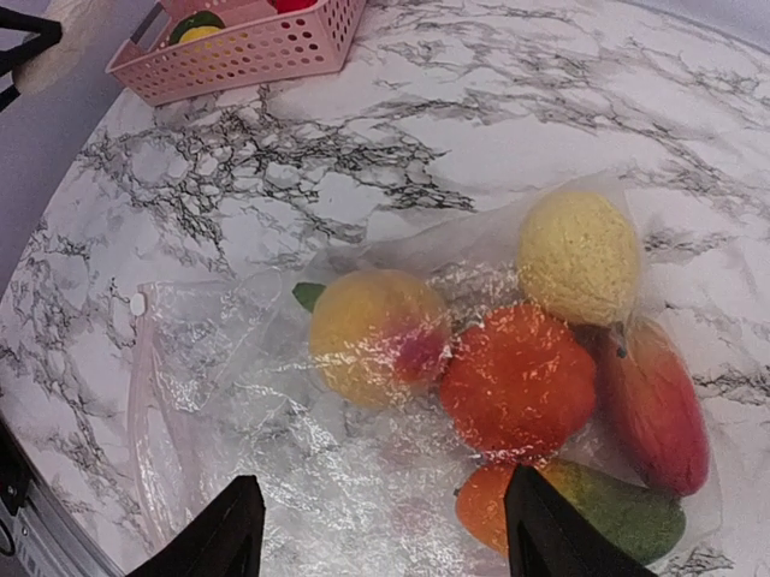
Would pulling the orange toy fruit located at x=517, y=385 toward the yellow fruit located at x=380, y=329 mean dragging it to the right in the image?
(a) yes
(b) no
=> (b) no
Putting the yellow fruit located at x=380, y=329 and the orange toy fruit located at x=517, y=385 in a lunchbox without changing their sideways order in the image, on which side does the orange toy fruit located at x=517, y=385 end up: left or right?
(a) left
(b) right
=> (b) right
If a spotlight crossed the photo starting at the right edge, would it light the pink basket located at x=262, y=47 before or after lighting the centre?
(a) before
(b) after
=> (b) after
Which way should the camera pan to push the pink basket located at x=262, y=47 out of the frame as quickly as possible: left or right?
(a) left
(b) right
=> (b) right
